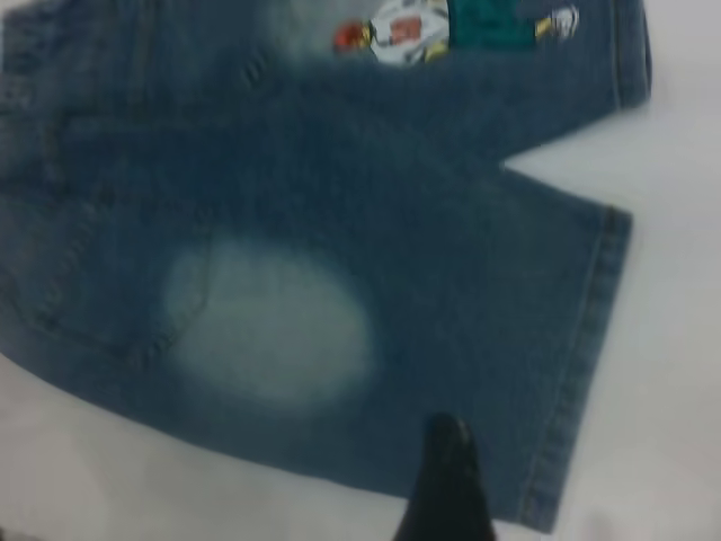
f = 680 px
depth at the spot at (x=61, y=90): 55.7 centimetres
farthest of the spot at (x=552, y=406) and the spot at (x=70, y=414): the spot at (x=70, y=414)
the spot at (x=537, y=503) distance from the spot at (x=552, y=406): 5.0 centimetres
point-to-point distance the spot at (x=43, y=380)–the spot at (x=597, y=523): 36.3 centimetres
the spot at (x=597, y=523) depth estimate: 34.2 centimetres
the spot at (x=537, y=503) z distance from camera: 35.1 centimetres
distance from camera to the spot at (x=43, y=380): 47.6 centimetres
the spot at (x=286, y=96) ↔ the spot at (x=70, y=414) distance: 26.1 centimetres
